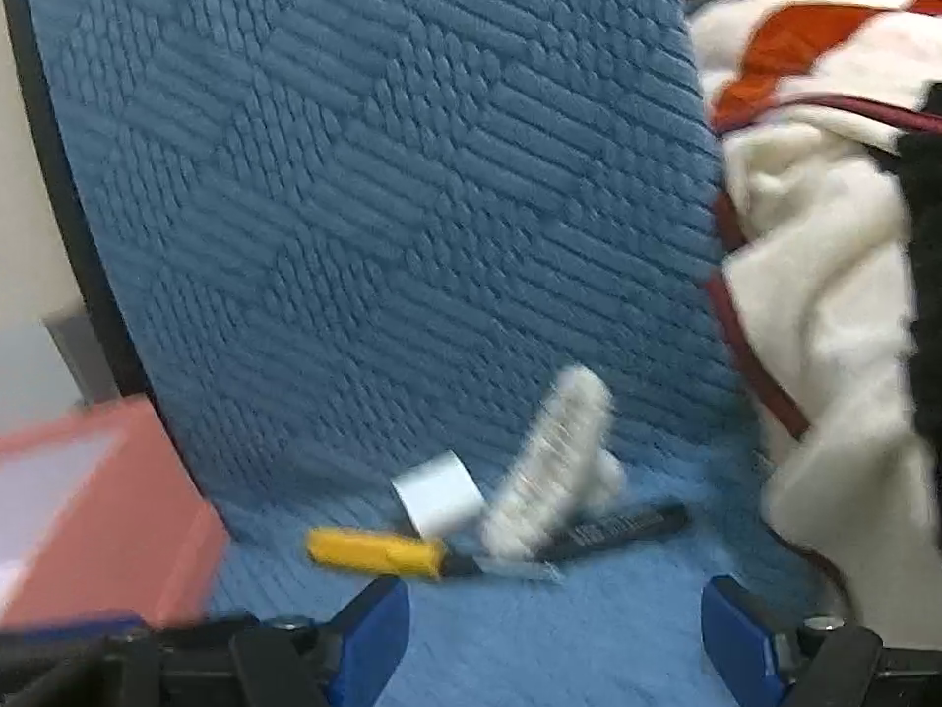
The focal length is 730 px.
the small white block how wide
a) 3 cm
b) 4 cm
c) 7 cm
b) 4 cm
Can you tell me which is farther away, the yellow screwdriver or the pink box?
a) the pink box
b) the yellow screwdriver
b) the yellow screwdriver
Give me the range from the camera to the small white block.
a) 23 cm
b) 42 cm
b) 42 cm
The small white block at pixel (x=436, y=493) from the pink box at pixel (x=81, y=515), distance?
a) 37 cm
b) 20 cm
b) 20 cm
